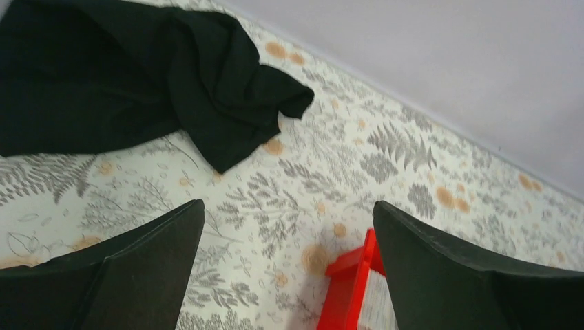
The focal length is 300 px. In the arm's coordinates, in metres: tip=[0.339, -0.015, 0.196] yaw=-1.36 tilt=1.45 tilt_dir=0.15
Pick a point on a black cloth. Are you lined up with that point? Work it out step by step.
Black cloth: at (103, 75)
Spot straight below the gripper: (215, 279)
Error right in the picture ≈ -0.148 m
Error up in the picture ≈ 0.176 m
Picture right, in the arm's axes = (cos(yaw), sin(yaw)) = (cos(-1.36), sin(-1.36)) = (0.209, -0.978)
Picture up, in the arm's axes = (-sin(yaw), cos(yaw)) = (0.978, 0.209)
Move = error right × picture right + error up × picture up = -0.148 × (0.209, -0.978) + 0.176 × (0.978, 0.209) = (0.141, 0.182) m
Goal = tip + move = (0.339, -0.015) + (0.141, 0.182) = (0.480, 0.167) m
Length of the move = √(0.141² + 0.182²) = 0.230 m
Lined up (within 0.02 m)? 0.230 ≥ 0.02, so no
